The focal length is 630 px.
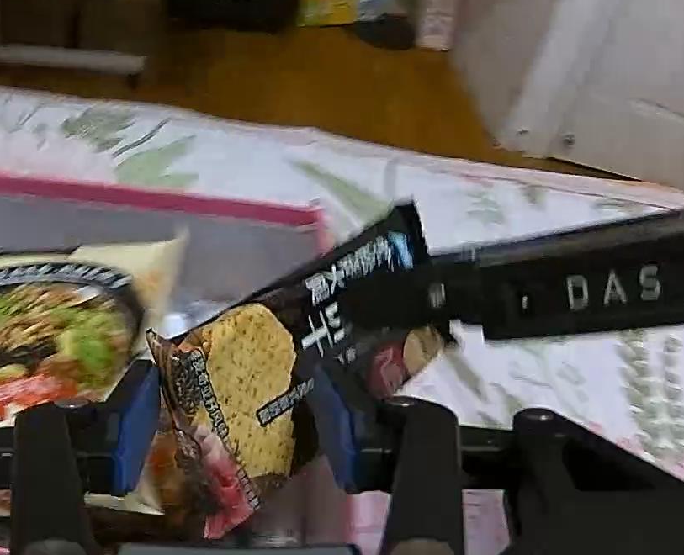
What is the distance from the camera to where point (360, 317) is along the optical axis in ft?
0.54

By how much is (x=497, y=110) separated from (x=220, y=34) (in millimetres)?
753

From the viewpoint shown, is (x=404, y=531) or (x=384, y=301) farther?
(x=384, y=301)

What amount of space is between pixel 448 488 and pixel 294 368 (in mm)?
83

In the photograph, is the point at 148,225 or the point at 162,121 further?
the point at 162,121

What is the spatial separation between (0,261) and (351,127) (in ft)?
4.01

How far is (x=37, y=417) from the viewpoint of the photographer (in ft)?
0.30

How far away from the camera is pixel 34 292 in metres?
0.24

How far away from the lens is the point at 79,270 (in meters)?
0.26

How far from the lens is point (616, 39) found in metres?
1.31

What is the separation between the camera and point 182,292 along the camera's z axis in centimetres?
39.3

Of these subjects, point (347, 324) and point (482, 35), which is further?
point (482, 35)

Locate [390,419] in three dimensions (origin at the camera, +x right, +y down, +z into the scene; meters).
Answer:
(0.009, 0.025, 0.110)

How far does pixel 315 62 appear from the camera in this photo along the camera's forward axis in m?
1.59

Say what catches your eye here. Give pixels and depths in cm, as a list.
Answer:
- black soda cracker packet (268,373): 15.5 cm

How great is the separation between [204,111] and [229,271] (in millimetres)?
1020

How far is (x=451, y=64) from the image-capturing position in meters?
1.78

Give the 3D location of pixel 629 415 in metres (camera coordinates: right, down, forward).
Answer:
(0.230, 0.111, 0.452)
